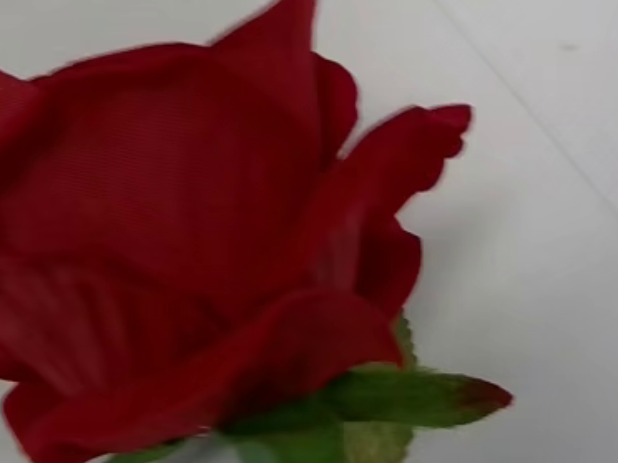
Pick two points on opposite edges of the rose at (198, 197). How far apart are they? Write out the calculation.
Real size ≈ 5.3 cm
Edge pixels: (163, 46), (248, 411)
Size in pixels = √((248 - 163)² + (411 - 46)²) = 375 px
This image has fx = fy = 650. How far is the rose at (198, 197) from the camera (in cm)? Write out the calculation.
Distance = focal length × real size / size in pixels = 650 × 5.3 / 375 = 9.2 cm
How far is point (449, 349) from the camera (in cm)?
15.3
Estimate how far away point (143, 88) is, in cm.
8.2
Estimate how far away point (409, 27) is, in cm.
16.3
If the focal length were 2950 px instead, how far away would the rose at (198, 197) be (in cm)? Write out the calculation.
Distance = focal length × real size / size in pixels = 2950 × 5.3 / 375 = 41.7 cm
